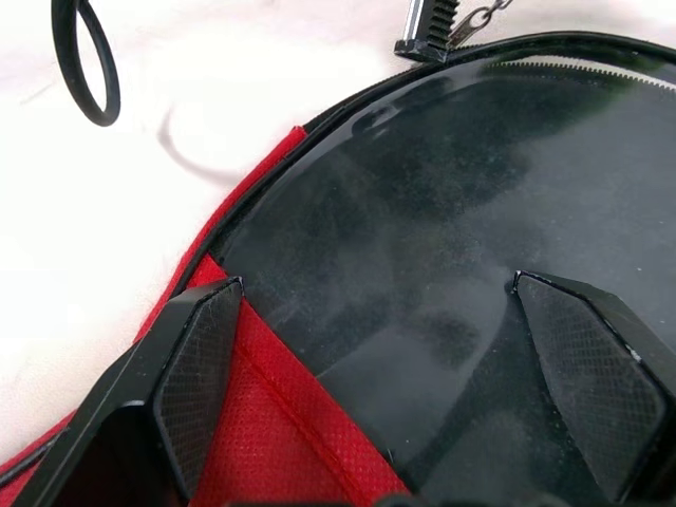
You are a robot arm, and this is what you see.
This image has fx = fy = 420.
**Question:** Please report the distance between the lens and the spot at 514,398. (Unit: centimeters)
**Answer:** 9.1 centimeters

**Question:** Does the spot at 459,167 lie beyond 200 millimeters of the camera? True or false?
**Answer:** false

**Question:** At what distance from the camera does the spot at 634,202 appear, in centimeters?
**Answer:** 11.4 centimeters

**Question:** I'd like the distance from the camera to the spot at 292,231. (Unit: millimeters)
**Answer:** 113 millimeters

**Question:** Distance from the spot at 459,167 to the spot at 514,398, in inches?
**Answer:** 2.6 inches

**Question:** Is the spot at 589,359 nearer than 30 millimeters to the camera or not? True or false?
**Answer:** false

